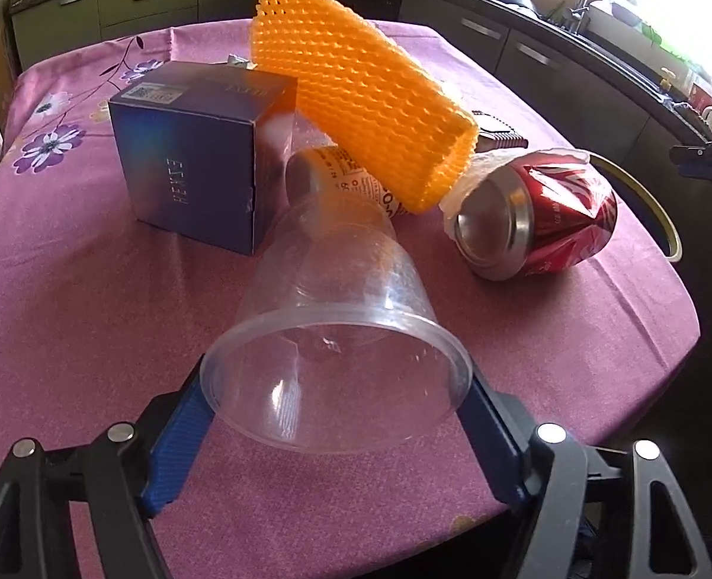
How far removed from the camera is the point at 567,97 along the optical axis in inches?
25.87

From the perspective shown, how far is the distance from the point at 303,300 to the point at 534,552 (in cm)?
6.8

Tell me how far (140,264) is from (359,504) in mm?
151

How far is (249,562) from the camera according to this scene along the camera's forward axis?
100mm

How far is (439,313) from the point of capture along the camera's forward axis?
179 mm

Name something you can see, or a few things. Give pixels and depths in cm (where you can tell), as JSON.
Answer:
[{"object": "tabletop", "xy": [60, 306], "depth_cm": 13.8}, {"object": "clear plastic cup", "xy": [333, 330]}]

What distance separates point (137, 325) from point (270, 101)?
0.115m

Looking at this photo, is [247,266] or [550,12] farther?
[550,12]

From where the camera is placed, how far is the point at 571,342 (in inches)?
7.22

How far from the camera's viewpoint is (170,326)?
0.148 metres

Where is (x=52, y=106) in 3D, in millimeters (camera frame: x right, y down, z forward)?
(-314, -186, 243)

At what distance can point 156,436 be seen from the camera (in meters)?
0.069

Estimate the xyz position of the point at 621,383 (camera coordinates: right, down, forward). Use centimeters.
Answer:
(16.0, 5.9, 17.2)

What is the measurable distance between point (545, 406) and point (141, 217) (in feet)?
0.772

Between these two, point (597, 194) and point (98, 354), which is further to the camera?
point (597, 194)

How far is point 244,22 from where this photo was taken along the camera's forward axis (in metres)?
0.364

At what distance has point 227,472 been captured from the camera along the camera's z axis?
0.118 metres

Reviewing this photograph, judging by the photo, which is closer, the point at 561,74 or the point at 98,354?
the point at 98,354
